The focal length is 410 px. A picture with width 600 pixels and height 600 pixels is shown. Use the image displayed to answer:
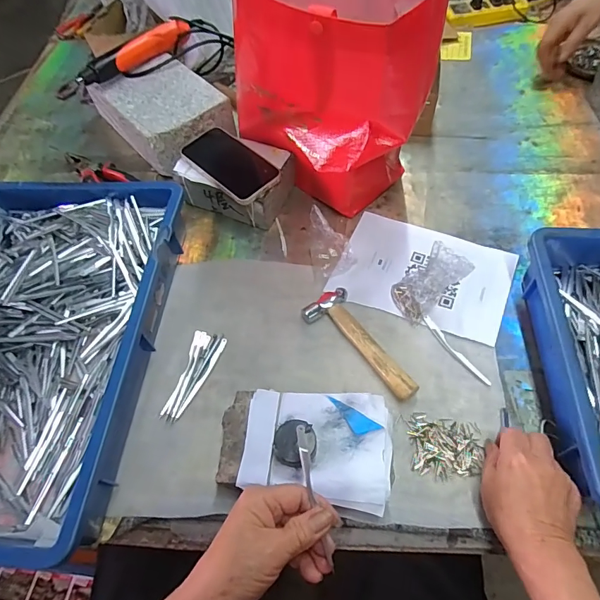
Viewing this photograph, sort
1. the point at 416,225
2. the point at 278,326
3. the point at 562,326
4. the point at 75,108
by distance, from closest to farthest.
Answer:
the point at 562,326
the point at 278,326
the point at 416,225
the point at 75,108

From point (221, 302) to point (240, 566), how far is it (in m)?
0.304

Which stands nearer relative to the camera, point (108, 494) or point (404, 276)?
point (108, 494)

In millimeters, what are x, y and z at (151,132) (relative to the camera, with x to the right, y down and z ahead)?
(-211, -238, 584)

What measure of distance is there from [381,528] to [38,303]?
1.484 feet

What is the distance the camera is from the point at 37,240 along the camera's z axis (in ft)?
1.687

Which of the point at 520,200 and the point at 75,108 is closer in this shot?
the point at 520,200

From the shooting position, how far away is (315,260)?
21.10 inches

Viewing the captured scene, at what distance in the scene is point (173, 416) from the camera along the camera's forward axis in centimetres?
44.6

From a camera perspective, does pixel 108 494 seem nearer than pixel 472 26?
Yes

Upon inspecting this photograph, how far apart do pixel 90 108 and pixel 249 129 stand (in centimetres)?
38.2

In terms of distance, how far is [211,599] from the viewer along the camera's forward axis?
0.881 ft

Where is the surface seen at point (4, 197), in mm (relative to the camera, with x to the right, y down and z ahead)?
(-393, -136, 548)

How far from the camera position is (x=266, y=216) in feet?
1.820

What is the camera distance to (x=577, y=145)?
618 mm

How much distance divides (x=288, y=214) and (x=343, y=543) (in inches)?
16.29

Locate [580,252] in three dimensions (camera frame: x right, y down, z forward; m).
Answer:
(0.331, -0.056, 0.484)

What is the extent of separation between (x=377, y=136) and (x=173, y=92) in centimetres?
33.7

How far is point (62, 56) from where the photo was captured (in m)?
0.820

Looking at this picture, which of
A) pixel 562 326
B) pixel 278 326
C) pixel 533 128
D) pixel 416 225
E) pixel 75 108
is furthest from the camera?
pixel 75 108

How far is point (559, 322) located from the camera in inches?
15.86

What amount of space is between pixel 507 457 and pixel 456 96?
23.62 inches

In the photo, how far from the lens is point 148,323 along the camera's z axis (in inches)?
18.45
